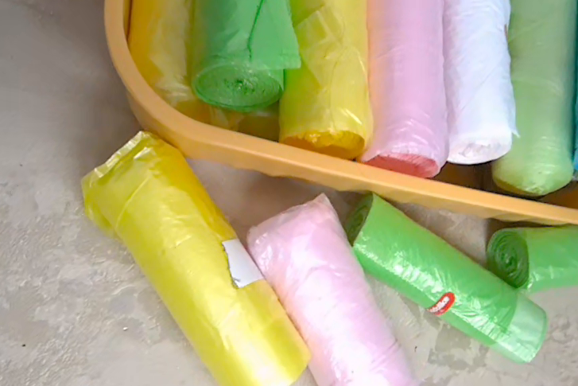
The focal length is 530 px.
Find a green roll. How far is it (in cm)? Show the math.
Location: (408, 258)
Edge pixels: (426, 309), (463, 255)
Span in pixels = sqrt((463 - 426)**2 + (309 - 255)**2) = 65 px
Actual span ~ 3.8 cm
Depth = focal length * actual span / span in pixels = 530 * 3.8 / 65 = 31.0 cm
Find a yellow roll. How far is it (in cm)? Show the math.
Location: (142, 192)
Edge pixels: (113, 156), (289, 385)
Span in pixels = sqrt((289 - 113)**2 + (385 - 156)**2) = 289 px
Actual span ~ 13.4 cm
Depth = focal length * actual span / span in pixels = 530 * 13.4 / 289 = 24.6 cm
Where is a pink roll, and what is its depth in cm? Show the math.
Location: (296, 245)
Edge pixels: (307, 344), (378, 309)
Span in pixels = sqrt((378 - 307)**2 + (344 - 309)**2) = 79 px
Actual span ~ 4.2 cm
Depth = focal length * actual span / span in pixels = 530 * 4.2 / 79 = 28.2 cm
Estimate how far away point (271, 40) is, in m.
0.245
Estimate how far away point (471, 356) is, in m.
0.365
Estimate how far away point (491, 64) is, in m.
0.294
